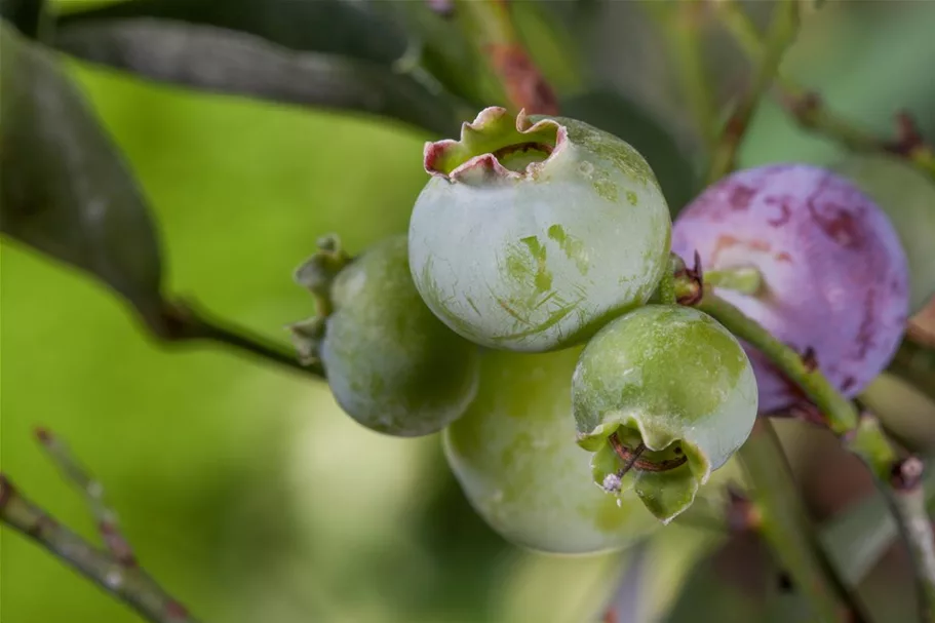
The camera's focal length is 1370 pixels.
Q1. The green blueberry at (535, 231) is how far from the camera?
A1. 57 millimeters

Q2. The purple ripening blueberry at (806, 269) is how far from the camera?
A2. 74 millimeters

Q3. The red-tinged calyx at (496, 147) is how far from the camera?
A3. 59 millimeters

